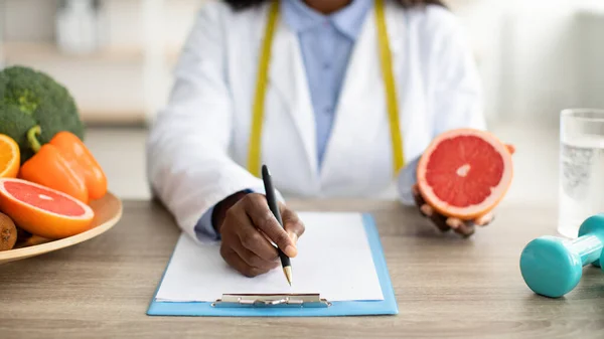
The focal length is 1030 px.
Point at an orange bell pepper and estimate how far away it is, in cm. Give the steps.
Location: (64, 166)
Opposite edges: (27, 138), (106, 190)
Apparent size = sqrt((106 - 27)^2 + (190 - 138)^2) = 95 px
True size: about 9.7 cm
Distance = focal length * true size / apparent size = 1030 * 9.7 / 95 = 105.2 cm
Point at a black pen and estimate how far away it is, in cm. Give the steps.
Location: (278, 216)
Opposite edges: (264, 165), (290, 285)
Apparent size = sqrt((290 - 264)^2 + (285 - 165)^2) = 123 px
True size: about 11.9 cm
Distance = focal length * true size / apparent size = 1030 * 11.9 / 123 = 99.7 cm
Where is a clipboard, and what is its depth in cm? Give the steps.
Location: (290, 300)
Opposite edges: (147, 314), (391, 282)
Apparent size = sqrt((391 - 147)^2 + (314 - 282)^2) = 246 px
True size: about 21.7 cm
Distance = focal length * true size / apparent size = 1030 * 21.7 / 246 = 90.9 cm
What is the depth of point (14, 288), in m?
0.952
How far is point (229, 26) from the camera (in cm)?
150.8
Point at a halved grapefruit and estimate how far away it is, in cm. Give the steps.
Location: (465, 173)
Opposite edges: (420, 192), (512, 151)
Apparent size = sqrt((512 - 420)^2 + (192 - 151)^2) = 101 px
True size: about 11.2 cm
Distance = focal length * true size / apparent size = 1030 * 11.2 / 101 = 114.2 cm
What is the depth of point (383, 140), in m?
1.500
